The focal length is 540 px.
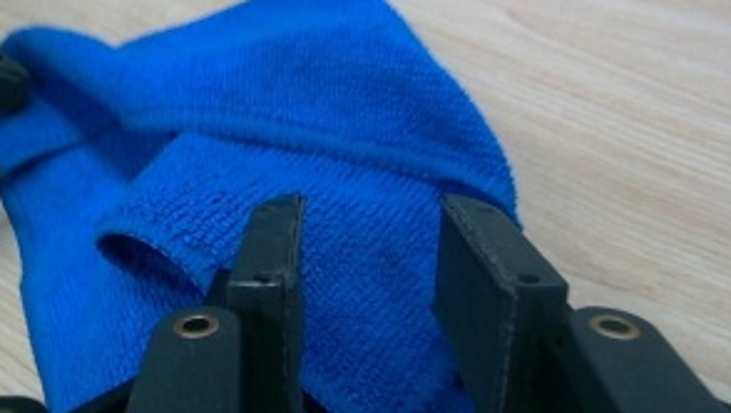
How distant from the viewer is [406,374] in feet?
0.349

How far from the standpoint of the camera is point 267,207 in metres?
0.097

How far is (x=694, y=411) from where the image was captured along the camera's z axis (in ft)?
0.181

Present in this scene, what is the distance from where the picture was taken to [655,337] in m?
0.067

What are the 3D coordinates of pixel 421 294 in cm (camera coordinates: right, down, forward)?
(1.2, 2.0, 12.2)

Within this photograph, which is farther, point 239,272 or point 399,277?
point 399,277

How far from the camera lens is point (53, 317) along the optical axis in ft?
0.458

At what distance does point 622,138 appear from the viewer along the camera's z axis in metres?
0.178

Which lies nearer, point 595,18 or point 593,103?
point 593,103

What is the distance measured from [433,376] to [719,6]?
7.58 inches

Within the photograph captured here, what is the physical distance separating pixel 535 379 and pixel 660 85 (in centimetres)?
15.2

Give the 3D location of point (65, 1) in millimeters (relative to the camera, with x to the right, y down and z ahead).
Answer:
(-146, -100, 251)

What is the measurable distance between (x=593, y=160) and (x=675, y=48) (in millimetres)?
64

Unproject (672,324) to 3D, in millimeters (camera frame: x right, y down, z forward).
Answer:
(77, 30, 143)

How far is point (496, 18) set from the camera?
21.7 cm

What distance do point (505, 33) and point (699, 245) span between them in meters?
0.103

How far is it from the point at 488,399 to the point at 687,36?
0.182 m

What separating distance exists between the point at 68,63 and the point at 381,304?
0.465 feet

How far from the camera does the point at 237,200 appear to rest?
5.10 inches

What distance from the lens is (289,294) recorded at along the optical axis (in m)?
0.073

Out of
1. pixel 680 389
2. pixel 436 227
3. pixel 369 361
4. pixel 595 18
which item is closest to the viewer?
pixel 680 389

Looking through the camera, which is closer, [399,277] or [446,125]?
[399,277]

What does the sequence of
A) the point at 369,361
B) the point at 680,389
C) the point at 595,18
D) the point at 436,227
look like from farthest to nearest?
the point at 595,18, the point at 436,227, the point at 369,361, the point at 680,389
